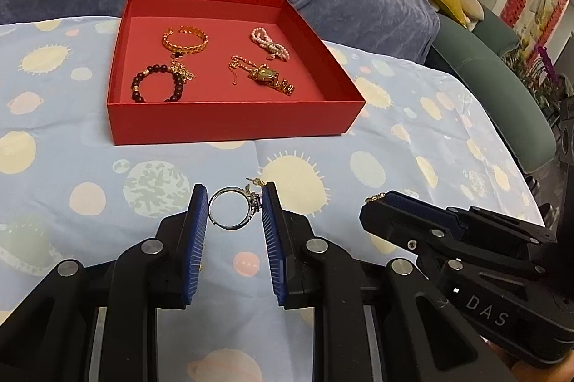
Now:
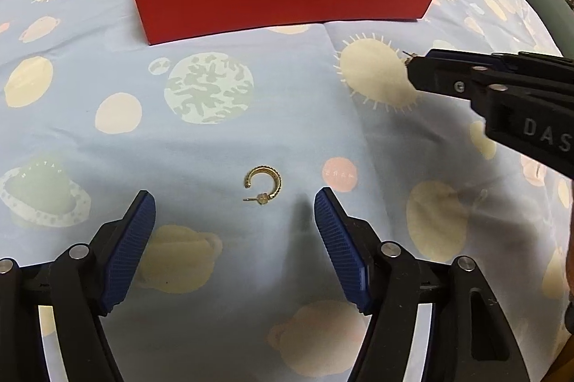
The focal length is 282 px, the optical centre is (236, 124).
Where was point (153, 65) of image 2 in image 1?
[116, 164]
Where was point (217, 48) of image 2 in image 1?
[166, 157]
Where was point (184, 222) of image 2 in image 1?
hidden
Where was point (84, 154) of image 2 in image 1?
[60, 225]
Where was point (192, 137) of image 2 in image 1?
[141, 226]
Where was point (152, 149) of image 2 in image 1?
[111, 231]
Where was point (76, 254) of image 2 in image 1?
on the gripper
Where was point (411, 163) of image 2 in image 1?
hidden
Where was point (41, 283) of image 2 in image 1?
on the gripper
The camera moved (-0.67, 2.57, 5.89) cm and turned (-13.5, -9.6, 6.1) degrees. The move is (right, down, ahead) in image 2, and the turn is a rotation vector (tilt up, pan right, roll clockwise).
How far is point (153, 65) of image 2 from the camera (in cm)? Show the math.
In image 1: (116, 164)
Lens distortion: too large to triangulate
Depth ≈ 17.1 cm
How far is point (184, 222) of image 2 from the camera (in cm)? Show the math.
In image 1: hidden, so can't triangulate
Depth ≈ 12.5 cm
